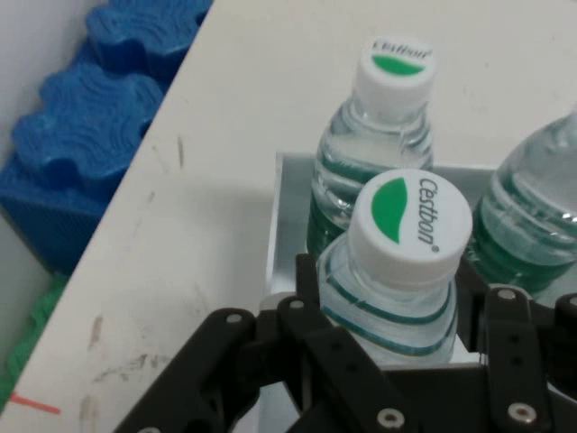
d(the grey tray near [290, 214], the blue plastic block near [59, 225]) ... 0.251 metres.
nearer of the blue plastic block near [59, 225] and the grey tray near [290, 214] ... The grey tray.
